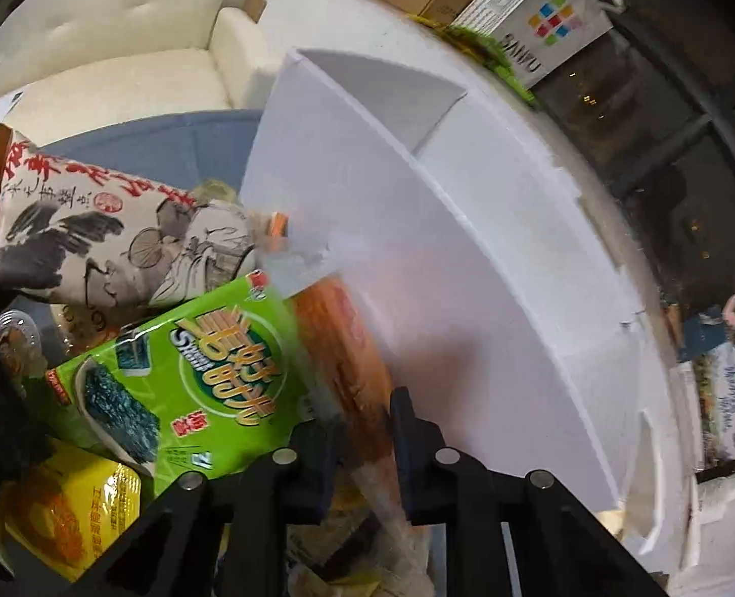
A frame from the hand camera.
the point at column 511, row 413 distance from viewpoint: 11.6 cm.
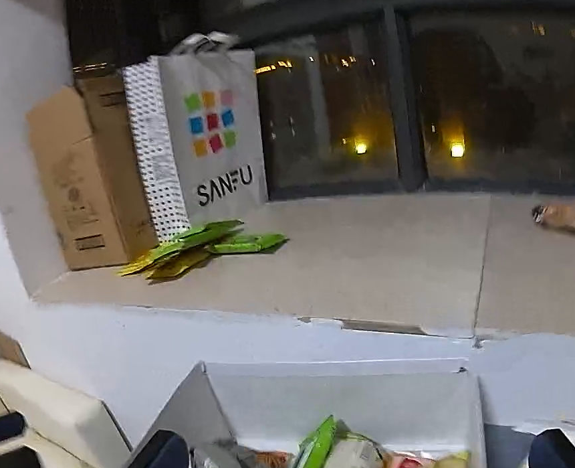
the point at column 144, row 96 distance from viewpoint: 76.3 cm.
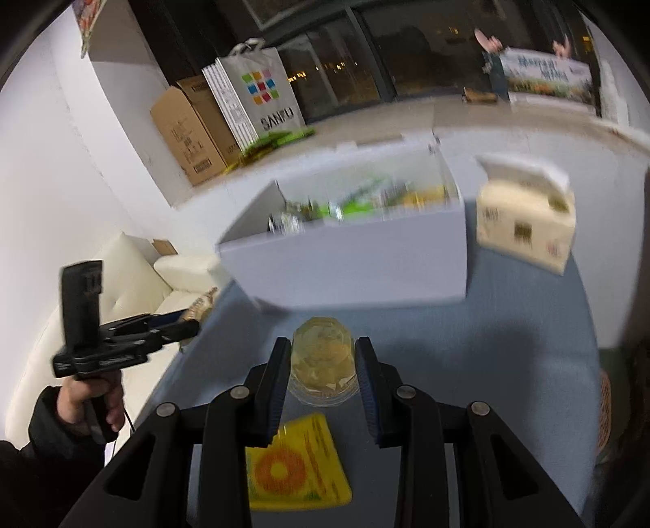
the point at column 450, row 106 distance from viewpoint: 44.2 cm.
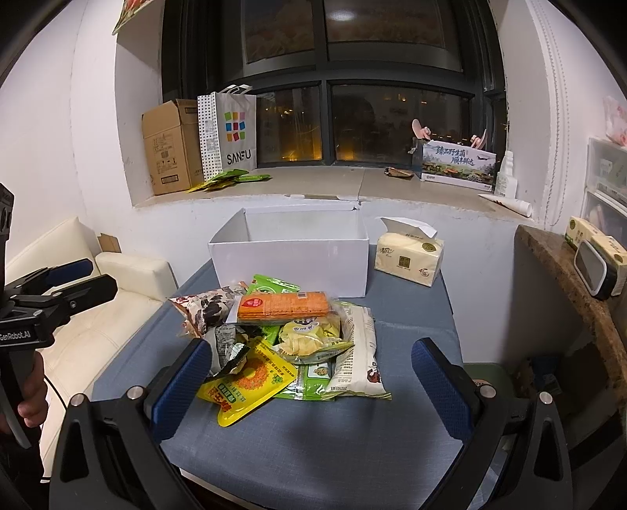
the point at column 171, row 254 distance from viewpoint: 86.5 cm.
